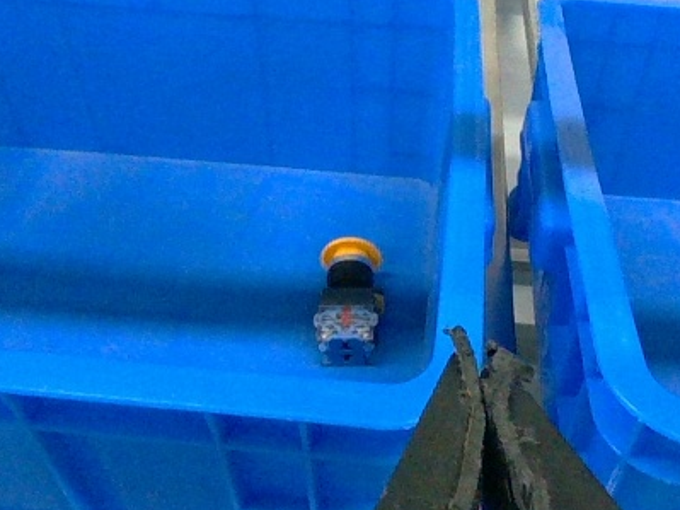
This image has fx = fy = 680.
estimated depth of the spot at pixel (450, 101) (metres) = 0.364
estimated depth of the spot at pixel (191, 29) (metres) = 0.471
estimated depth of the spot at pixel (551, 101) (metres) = 0.332
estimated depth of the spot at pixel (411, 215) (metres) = 0.502
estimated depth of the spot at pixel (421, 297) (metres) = 0.449
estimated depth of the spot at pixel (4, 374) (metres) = 0.215
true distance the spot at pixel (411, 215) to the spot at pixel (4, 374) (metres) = 0.331
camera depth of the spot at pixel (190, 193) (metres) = 0.530
